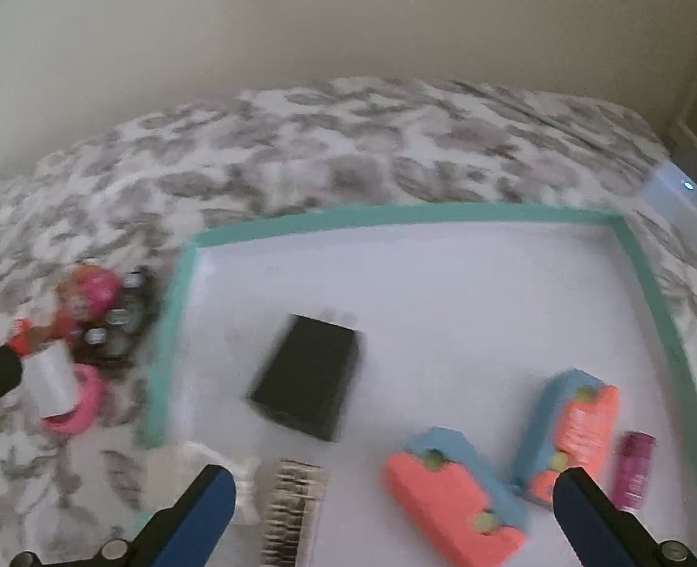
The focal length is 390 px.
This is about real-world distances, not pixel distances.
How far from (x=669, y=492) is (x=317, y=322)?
21.6 cm

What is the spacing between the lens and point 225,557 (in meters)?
0.148

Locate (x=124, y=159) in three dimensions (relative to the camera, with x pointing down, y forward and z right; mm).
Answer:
(-155, 381, -262)

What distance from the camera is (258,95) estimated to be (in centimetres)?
40.6

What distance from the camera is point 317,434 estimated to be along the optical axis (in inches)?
6.68

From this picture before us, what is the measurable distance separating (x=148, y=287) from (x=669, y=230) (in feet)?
1.309

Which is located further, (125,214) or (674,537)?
(125,214)

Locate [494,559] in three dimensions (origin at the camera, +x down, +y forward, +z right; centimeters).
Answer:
(11.0, 11.8, 5.8)

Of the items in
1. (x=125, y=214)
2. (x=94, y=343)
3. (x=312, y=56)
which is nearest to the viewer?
(x=94, y=343)

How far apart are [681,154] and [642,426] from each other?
449 mm

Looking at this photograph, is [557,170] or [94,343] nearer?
[94,343]

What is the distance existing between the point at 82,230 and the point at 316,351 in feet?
0.988

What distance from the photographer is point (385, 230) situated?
238 mm

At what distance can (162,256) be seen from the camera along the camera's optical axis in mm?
272

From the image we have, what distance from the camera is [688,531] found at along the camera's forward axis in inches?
4.42

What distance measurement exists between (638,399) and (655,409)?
0.014 m

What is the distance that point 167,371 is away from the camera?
0.623 feet

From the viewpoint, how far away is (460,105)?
1.141 ft

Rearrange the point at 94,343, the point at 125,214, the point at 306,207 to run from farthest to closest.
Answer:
1. the point at 125,214
2. the point at 306,207
3. the point at 94,343

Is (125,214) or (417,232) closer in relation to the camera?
(417,232)

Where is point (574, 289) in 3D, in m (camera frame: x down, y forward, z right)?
(-0.001, 0.212, 0.141)

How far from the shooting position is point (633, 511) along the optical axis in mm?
124

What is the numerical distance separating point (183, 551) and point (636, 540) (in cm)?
10.2
